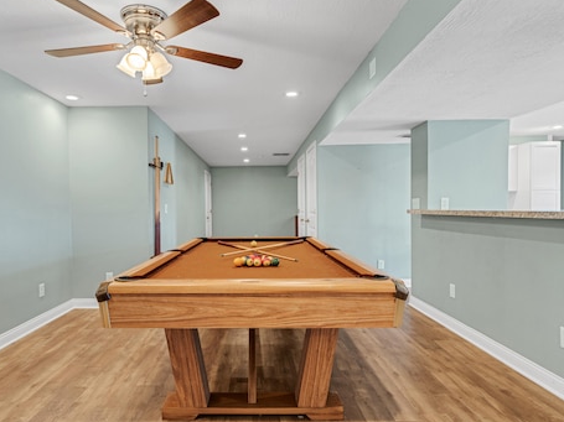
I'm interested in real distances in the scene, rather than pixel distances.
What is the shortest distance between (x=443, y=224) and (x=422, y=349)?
126 centimetres

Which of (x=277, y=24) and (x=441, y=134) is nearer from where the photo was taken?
(x=277, y=24)

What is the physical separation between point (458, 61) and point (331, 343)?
1.82m

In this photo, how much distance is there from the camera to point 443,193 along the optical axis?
3.73 metres

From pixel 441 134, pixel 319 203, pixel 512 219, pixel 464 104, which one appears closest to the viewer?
pixel 512 219

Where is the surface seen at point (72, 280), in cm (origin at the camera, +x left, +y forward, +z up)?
(235, 367, -78)

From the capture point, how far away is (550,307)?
7.55ft

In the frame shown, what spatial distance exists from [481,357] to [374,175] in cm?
283

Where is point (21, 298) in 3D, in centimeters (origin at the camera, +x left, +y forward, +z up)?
(232, 288, -79)

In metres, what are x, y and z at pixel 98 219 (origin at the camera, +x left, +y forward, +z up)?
(2.06, 3.71, -0.10)

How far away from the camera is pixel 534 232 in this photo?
8.02ft

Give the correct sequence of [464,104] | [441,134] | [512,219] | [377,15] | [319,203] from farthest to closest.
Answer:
[319,203] > [441,134] > [464,104] > [512,219] > [377,15]

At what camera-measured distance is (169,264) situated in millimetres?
1996

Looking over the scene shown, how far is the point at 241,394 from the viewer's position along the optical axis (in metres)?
1.89

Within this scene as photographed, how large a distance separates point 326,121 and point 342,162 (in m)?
0.86

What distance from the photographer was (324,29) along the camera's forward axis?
230 centimetres

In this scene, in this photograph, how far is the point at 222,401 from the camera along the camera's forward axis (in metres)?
1.82

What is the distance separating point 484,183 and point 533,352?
187 cm

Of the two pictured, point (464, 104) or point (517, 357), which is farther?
point (464, 104)

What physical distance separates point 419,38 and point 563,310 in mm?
1765

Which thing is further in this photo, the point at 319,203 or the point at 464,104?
the point at 319,203

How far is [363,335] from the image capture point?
308 centimetres

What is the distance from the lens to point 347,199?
16.3ft
